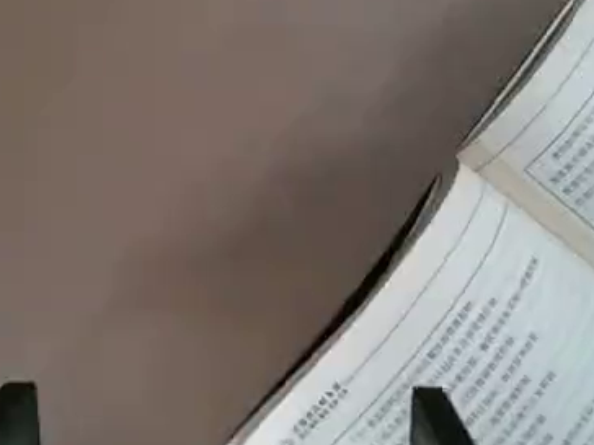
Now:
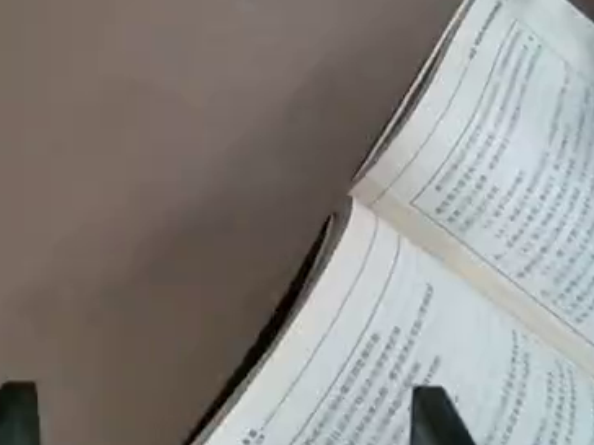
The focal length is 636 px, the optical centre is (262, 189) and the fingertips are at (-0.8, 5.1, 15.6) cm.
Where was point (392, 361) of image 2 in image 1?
[484, 333]
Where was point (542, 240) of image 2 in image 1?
out of view
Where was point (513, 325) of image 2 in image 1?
out of view
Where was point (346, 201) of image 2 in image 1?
[454, 163]
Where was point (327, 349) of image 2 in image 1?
[417, 314]
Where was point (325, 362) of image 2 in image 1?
[414, 327]
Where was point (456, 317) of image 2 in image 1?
[561, 293]
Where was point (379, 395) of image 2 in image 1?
[467, 364]
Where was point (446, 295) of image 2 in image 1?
[552, 270]
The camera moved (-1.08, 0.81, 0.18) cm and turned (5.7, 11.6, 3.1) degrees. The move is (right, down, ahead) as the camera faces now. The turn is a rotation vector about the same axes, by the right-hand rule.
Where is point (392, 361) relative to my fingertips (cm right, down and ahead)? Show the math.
In image 1: (484, 333)
Lens distortion: small
With the camera's turn undone = (484, 333) rotated by (-5.7, -11.6, -3.1) degrees = (360, 384)
Parallax in x = 360 - 392 = -32 px
Pixels from centre = 360 - 262 = 98 px
Depth = (focal length * move right - pixels from centre * move ahead) / parallax = (636 * (-1.08) - 98 * 0.18) / (-32) = (-686.88 - 17.64) / (-32) = -704.52 / (-32) = 22.0 cm
Right of the camera = (x - centre x) * depth / focal length = (392 - 262) * 22.0 / 636 = 4.5 cm
Down from the camera = (y - centre y) * depth / focal length = (361 - 189) * 22.0 / 636 = 5.9 cm
From the fingertips = (right, down, depth) - fingertips = (4.5, 5.9, 22.0) - (-0.8, 5.1, 15.6) = (5.3, 0.8, 6.4) cm
If I closed now, would that point be between the fingertips? no
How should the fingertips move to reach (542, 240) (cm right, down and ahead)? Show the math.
In image 1: out of view, so can't triangulate
Depth by eye ~ 27.6 cm
Right of the camera = (x - centre x) * depth / focal length = (542 - 262) * 27.6 / 636 = 12.2 cm
Down from the camera = (y - centre y) * depth / focal length = (240 - 189) * 27.6 / 636 = 2.2 cm
From the fingertips = (right, down, depth) - fingertips = (12.2, 2.2, 27.6) - (-0.8, 5.1, 15.6) = (13.0, -2.9, 12.0) cm
If I closed now, would that point be between the fingertips? no
